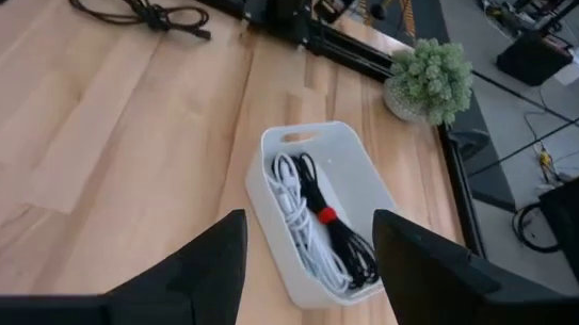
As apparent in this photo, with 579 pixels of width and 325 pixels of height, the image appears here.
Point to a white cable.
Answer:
(295, 209)

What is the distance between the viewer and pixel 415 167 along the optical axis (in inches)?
23.11

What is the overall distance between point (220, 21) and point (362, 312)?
0.489 meters

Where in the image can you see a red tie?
(327, 216)

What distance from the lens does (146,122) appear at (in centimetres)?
41.2

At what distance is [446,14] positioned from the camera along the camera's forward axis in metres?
3.505

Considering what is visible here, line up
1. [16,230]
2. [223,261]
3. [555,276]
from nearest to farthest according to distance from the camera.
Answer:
[223,261] < [16,230] < [555,276]

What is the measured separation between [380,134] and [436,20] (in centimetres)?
321.9

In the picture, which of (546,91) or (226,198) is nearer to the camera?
(226,198)

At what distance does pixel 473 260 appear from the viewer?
2.82 inches

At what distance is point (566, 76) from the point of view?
3559 millimetres

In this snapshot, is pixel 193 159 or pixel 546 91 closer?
pixel 193 159

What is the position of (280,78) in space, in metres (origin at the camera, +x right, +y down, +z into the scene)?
(-0.014, -0.138, 0.562)

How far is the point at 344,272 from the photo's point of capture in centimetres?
38.9

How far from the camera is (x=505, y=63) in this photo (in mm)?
3268

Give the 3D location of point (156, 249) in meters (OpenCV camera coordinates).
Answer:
(-0.133, 0.087, 0.339)

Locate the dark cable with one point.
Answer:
(141,7)

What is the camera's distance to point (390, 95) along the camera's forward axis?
617 millimetres

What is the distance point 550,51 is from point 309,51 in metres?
3.482

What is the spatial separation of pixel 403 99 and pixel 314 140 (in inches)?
8.95
